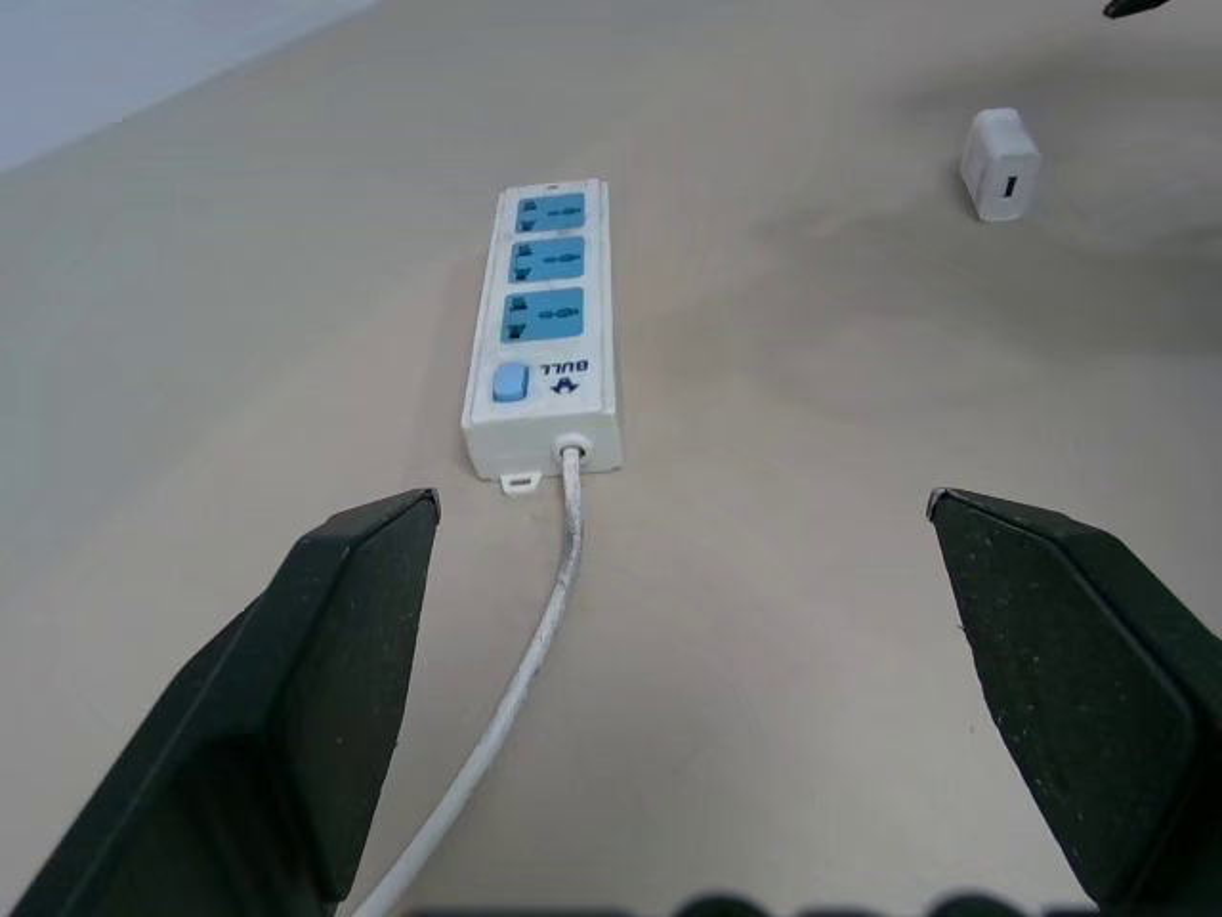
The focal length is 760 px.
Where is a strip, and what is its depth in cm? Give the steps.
Position in the image: (541, 327)
Edge pixels: (472, 342), (613, 333)
Apparent size = √((613 − 472)² + (342 − 333)²) = 141 px
Actual size ≈ 5.7 cm
Depth = focal length × actual size / apparent size = 760 × 5.7 / 141 = 30.7 cm
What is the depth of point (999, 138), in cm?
36.9
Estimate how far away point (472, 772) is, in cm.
22.9
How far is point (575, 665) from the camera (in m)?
0.250
